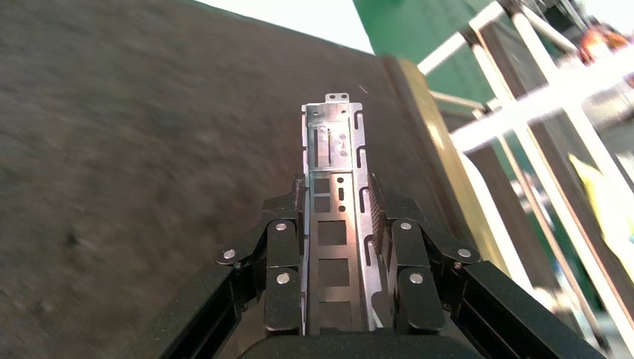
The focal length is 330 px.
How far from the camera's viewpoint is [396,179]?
31.2cm

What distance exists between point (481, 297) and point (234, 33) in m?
0.25

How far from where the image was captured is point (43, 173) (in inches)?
6.03

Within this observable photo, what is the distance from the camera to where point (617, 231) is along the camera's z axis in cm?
73.5

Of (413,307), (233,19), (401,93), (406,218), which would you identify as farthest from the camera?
(401,93)

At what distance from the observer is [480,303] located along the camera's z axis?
94 millimetres

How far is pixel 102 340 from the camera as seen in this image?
0.14 meters

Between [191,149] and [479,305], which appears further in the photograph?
[191,149]

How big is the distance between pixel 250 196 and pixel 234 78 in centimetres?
9.2

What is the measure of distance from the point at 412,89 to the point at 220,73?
239 millimetres

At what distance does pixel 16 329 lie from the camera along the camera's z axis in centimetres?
13.1

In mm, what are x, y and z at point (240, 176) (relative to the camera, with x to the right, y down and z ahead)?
(-51, -4, 215)

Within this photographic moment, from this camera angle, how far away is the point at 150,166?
0.18 meters

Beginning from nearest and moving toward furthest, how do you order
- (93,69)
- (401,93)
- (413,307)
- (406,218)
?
(413,307), (406,218), (93,69), (401,93)

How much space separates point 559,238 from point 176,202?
1056mm

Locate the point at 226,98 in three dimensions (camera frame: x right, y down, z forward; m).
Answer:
(-0.065, -0.060, 0.230)

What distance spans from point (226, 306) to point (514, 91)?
40.85 inches

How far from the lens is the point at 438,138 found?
37.8 cm

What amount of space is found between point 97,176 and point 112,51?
8.1cm

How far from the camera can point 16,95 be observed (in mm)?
158

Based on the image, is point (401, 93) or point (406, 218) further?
point (401, 93)

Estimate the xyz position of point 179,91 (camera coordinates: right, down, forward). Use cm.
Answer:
(-9.0, -6.0, 21.0)

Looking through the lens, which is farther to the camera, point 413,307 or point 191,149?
point 191,149
